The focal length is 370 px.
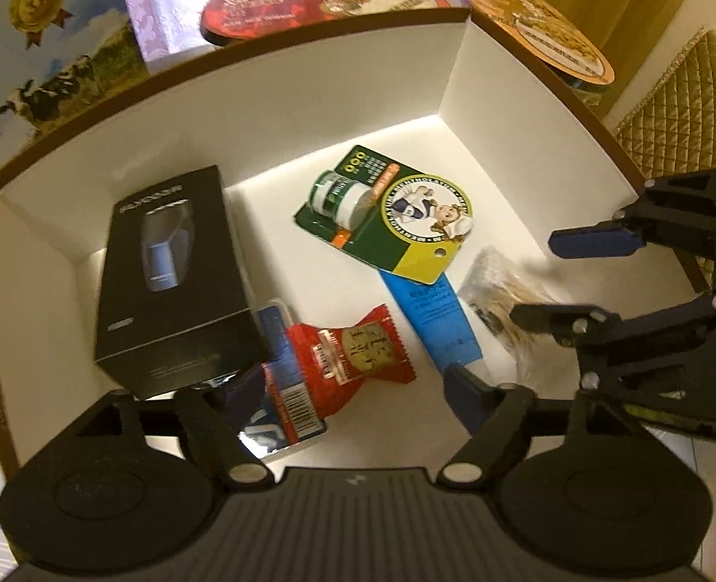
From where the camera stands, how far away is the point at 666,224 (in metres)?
0.124

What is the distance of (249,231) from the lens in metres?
0.247

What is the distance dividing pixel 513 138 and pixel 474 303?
12.4cm

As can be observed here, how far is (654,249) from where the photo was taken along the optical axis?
0.532ft

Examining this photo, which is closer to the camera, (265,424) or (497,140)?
(265,424)

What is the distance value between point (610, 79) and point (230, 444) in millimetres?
379

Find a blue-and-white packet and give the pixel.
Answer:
(277, 409)

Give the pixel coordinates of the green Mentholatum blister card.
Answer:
(392,218)

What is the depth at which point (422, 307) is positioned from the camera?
224mm

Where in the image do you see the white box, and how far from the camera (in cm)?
(314,90), 21.7 cm

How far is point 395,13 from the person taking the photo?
18.4 cm

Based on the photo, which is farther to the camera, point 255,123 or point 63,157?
point 255,123

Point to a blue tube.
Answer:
(437, 316)

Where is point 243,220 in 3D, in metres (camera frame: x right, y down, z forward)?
(-0.081, -0.050, 0.250)

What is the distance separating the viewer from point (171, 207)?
0.189m

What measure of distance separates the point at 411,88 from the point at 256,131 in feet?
0.408

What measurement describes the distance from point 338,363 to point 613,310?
0.189 meters

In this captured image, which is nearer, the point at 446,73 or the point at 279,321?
the point at 279,321

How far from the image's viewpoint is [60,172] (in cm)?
15.7

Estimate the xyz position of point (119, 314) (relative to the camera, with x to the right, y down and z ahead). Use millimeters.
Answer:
(-111, 11, 146)

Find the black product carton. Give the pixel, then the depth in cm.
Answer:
[172, 282], 15.6 cm

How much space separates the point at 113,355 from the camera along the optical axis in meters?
0.135

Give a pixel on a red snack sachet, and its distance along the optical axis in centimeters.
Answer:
(358,355), 19.7 centimeters
